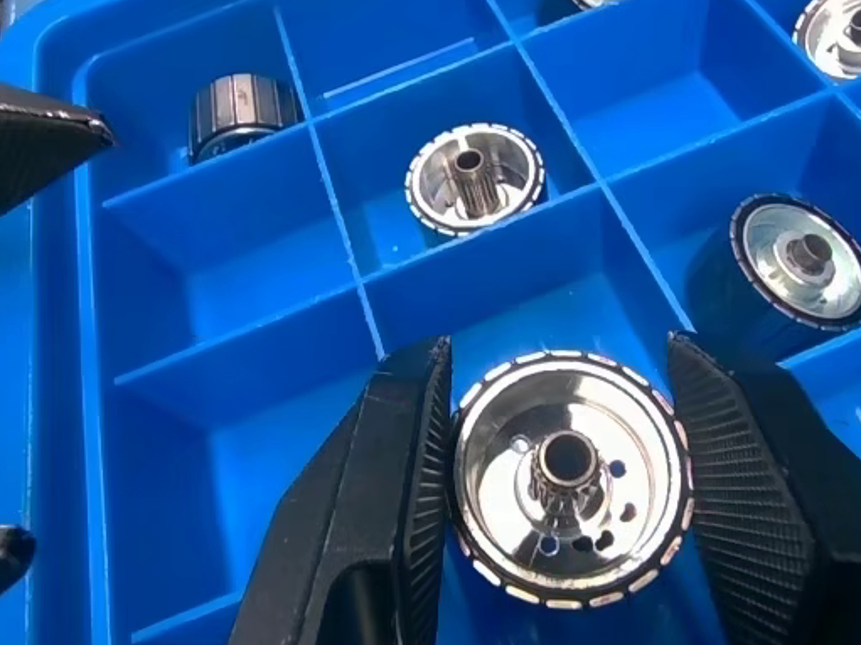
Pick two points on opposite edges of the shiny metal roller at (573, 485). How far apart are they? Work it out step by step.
Real size ≈ 3.7 cm
Edge pixels: (573, 351), (573, 608)
Size in the image = 608 - 351 = 257 px
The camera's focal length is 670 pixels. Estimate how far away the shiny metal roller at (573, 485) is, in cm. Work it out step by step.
Distance = focal length · real size / size in the image = 670 · 3.7 / 257 = 9.6 cm
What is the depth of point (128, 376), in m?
0.127
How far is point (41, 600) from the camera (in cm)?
9.7
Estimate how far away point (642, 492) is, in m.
0.096
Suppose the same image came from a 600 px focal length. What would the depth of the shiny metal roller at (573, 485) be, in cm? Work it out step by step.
Distance = focal length · real size / size in the image = 600 · 3.7 / 257 = 8.6 cm
